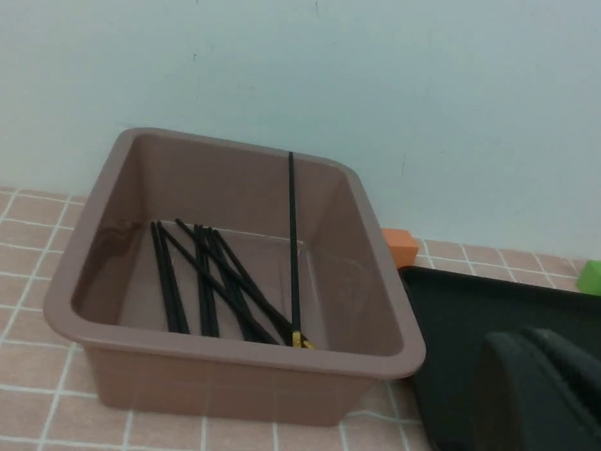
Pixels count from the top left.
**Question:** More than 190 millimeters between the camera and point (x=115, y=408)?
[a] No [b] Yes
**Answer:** b

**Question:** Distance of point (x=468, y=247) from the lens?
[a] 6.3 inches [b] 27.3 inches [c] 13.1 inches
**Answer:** b

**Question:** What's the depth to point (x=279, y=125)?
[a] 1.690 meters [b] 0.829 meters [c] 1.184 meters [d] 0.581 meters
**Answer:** d

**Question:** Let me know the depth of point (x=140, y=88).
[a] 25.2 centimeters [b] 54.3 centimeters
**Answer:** b

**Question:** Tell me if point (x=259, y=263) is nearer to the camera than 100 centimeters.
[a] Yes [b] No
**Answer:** a

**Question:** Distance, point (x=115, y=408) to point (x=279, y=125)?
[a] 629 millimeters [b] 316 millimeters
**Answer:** b

